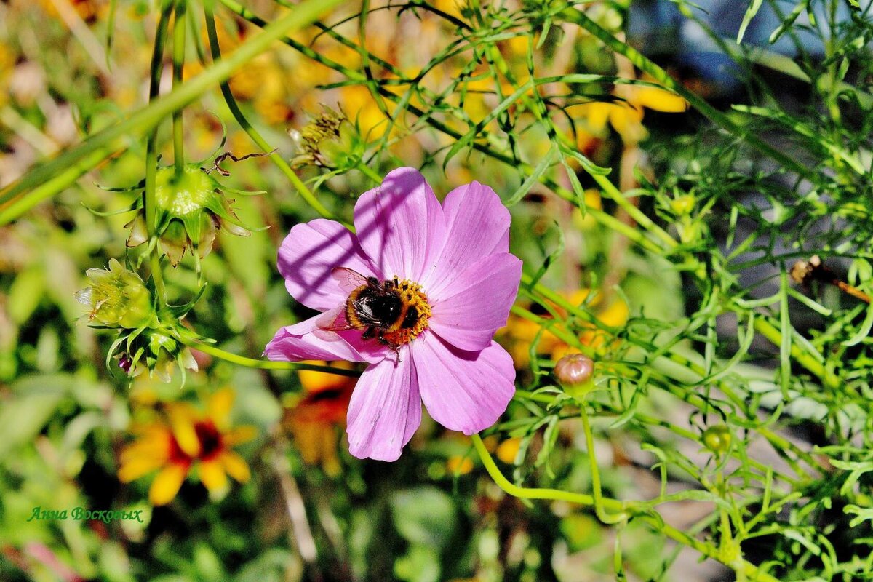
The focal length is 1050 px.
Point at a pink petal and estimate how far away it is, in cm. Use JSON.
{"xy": [322, 344], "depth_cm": 23.6}
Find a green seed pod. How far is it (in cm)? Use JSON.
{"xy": [187, 213], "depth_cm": 22.6}
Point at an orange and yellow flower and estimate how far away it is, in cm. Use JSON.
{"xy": [188, 447], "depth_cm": 40.7}
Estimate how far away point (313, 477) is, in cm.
43.8
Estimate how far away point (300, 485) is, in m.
0.453
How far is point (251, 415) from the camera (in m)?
0.438
